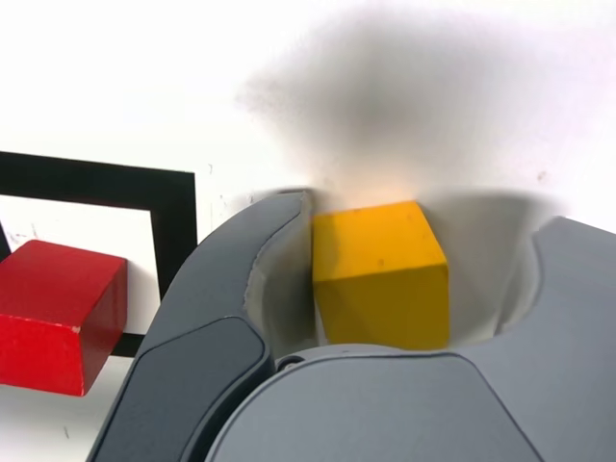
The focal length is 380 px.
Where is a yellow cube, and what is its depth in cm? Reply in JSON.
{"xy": [379, 262], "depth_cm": 11.5}
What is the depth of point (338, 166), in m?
0.14
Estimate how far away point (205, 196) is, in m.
0.14
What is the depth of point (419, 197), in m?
0.14
